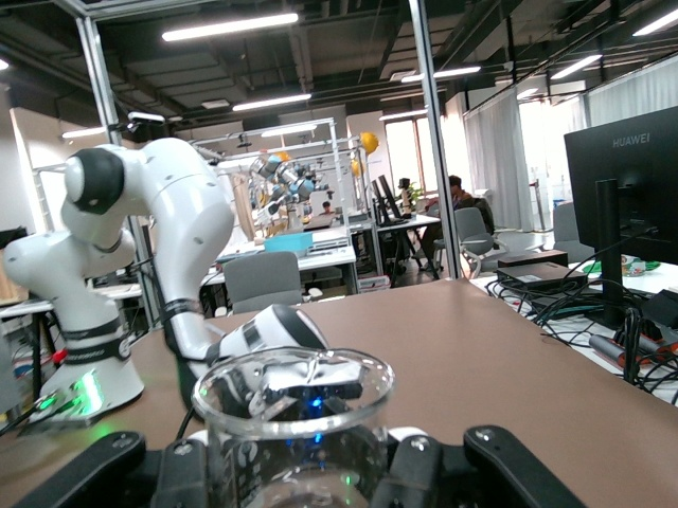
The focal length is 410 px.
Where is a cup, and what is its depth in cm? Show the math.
Location: (298, 433)
Edge pixels: (207, 427), (386, 427)
Span in the image = 386 − 207 = 179 px
Actual span ≈ 4.7 cm
Depth = focal length × actual span ÷ span in the image = 410 × 4.7 ÷ 179 = 10.8 cm
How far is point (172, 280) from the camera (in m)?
0.546
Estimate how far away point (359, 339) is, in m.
1.081
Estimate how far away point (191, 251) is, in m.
0.556
